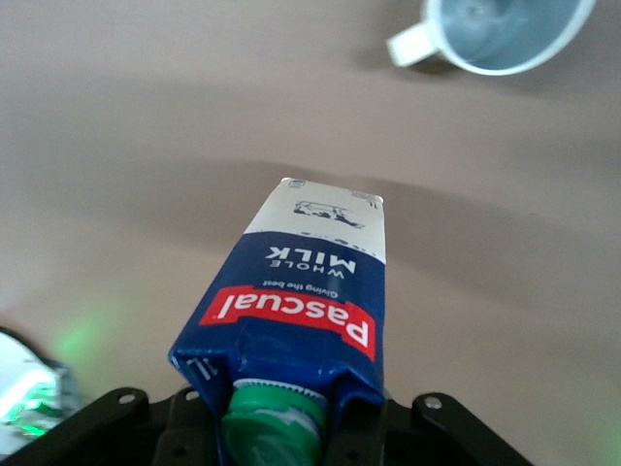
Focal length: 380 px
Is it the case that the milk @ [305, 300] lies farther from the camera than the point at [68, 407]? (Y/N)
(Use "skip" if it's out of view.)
N
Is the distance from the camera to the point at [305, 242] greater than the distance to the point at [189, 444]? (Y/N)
Y
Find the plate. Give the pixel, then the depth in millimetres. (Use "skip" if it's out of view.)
skip
